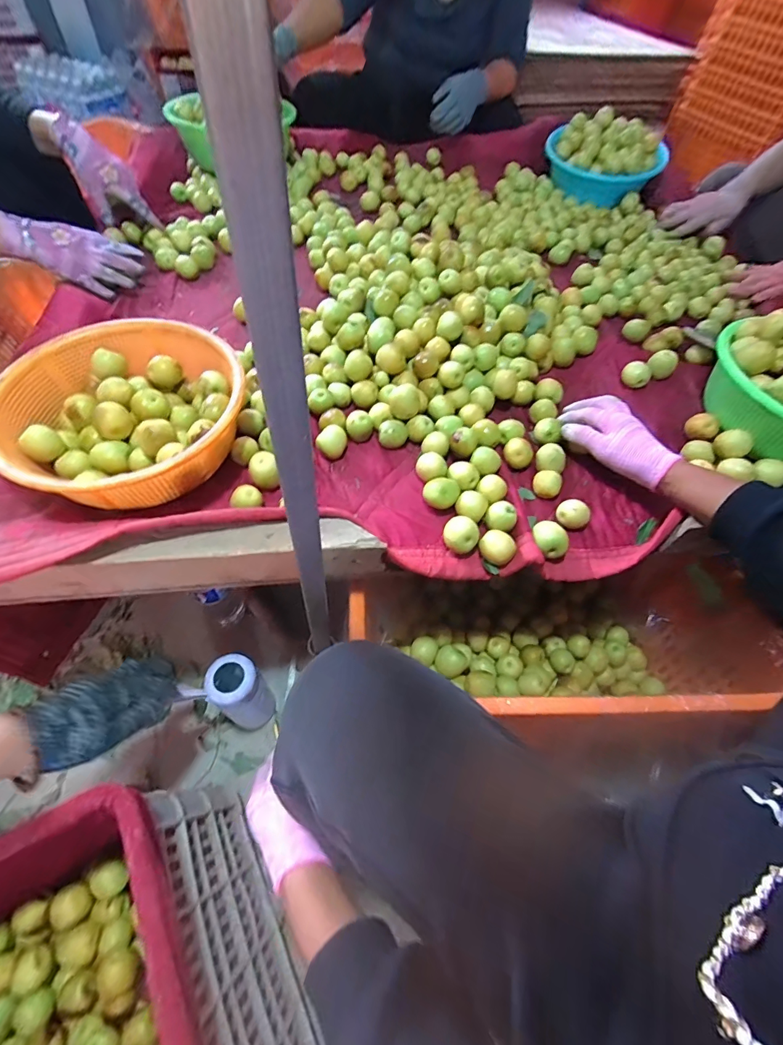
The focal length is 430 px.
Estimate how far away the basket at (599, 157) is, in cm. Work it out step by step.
Edges: (562, 192), (650, 126)
Physical span ~ 23.8 cm
Span in pixels = sqrt((650 - 562)**2 + (192 - 126)**2) = 110 px
Distance = focal length * physical span / span in pixels = 430 * 23.8 / 110 = 93.0 cm
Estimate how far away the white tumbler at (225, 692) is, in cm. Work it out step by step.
Edges: (178, 685), (266, 724)
Physical span ~ 14.6 cm
Span in pixels = sqrt((266 - 178)**2 + (724 - 685)**2) = 96 px
Distance = focal length * physical span / span in pixels = 430 * 14.6 / 96 = 65.4 cm
